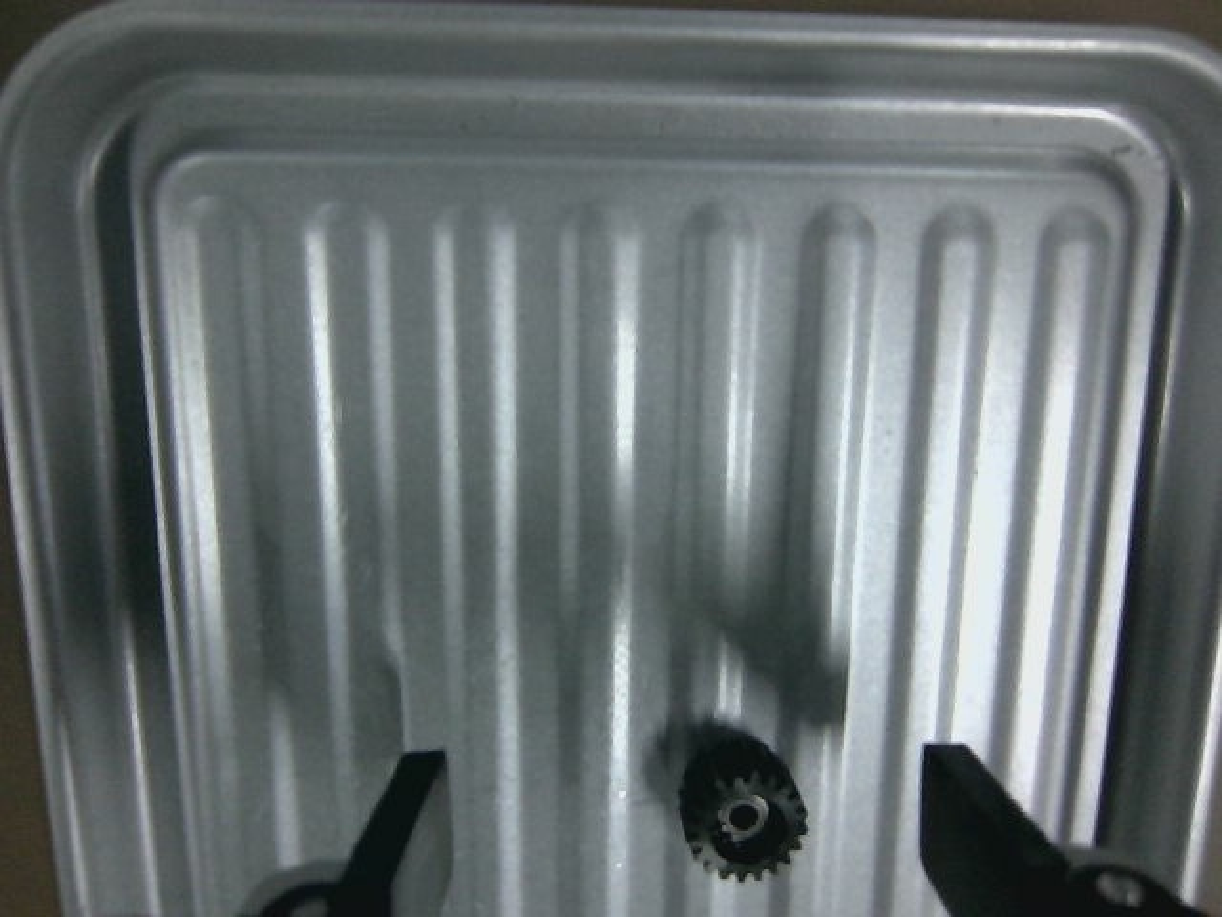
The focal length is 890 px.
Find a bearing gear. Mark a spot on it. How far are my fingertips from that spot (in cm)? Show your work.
Where the fingertips would meet: at (680, 778), depth ≈ 16.0 cm
Bearing gear: at (739, 801), depth ≈ 15.7 cm
Forward = object depth - fingertip depth = 15.7 - 16.0 = -0.3 cm
Right of the fingertips ≈ 1.0 cm
Down from the fingertips ≈ 0.3 cm
Distance = √(forward² + right² + down²) = √((-0.3)² + 1.0² + 0.3²) = 1.1 cm
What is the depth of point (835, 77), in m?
0.139
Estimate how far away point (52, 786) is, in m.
0.155
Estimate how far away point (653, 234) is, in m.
0.147
